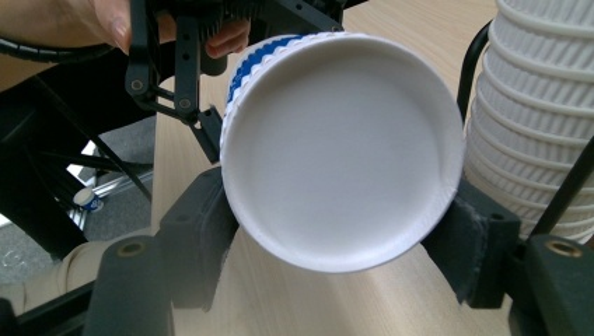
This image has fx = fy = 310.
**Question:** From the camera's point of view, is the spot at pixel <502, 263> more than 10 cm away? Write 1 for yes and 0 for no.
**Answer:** 0

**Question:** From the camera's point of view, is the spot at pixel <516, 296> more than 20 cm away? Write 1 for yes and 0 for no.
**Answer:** 0

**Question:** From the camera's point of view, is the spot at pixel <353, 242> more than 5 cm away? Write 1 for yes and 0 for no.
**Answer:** 1

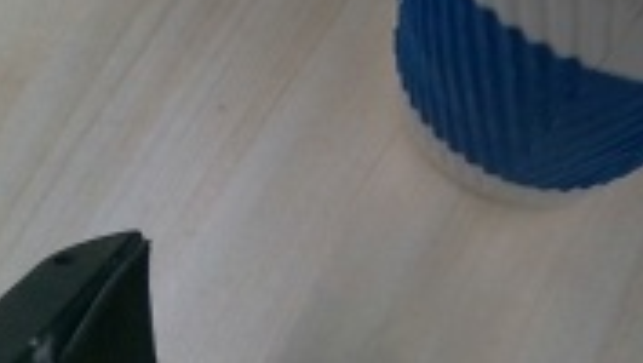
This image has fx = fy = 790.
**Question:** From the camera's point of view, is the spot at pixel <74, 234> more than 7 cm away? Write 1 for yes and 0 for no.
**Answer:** 1

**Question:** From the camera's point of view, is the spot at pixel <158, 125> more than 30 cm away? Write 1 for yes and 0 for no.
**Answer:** 0

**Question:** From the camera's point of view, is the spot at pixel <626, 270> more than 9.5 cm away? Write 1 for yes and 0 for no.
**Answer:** 1

